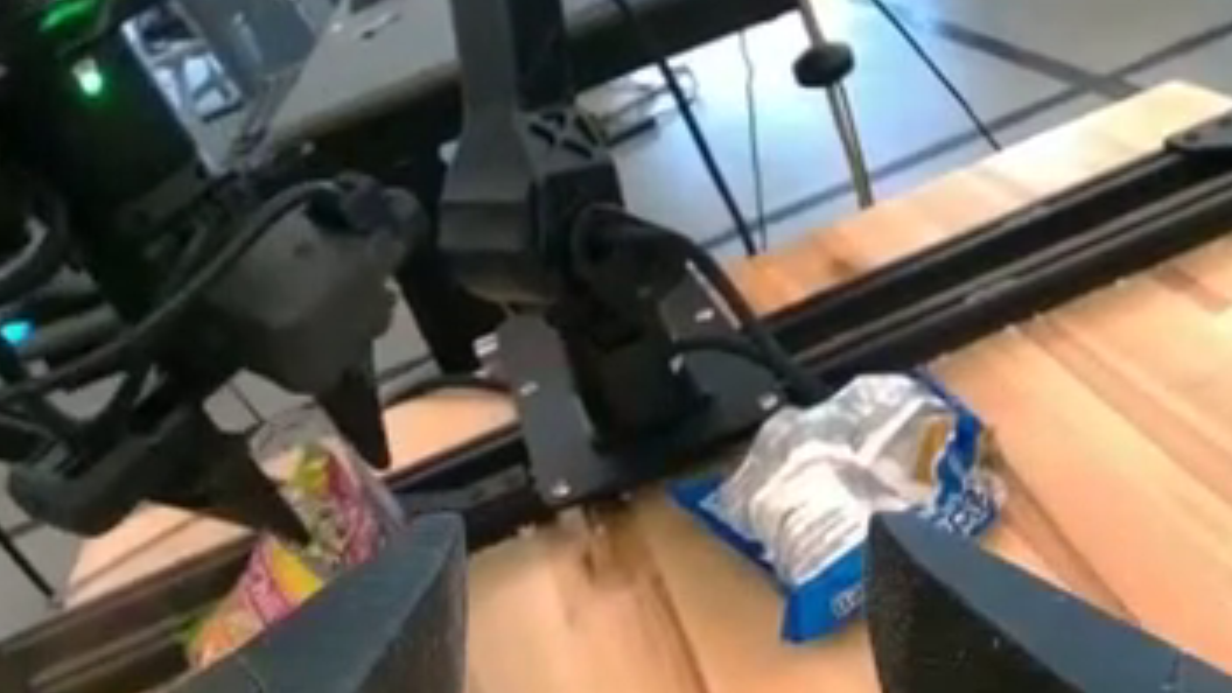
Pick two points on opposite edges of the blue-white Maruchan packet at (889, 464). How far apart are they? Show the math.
True span ≈ 10.7 cm
Edge pixels: (749, 559), (967, 413)
Apparent span = √((967 − 749)² + (559 − 413)²) = 262 px
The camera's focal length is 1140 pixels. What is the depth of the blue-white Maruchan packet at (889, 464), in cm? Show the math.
Distance = focal length × true span ÷ apparent span = 1140 × 10.7 ÷ 262 = 46.6 cm
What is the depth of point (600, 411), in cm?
56.3
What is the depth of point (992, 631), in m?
0.081
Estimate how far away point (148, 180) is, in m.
0.368
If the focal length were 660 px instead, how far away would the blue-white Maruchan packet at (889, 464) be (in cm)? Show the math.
Distance = focal length × true span ÷ apparent span = 660 × 10.7 ÷ 262 = 27.0 cm
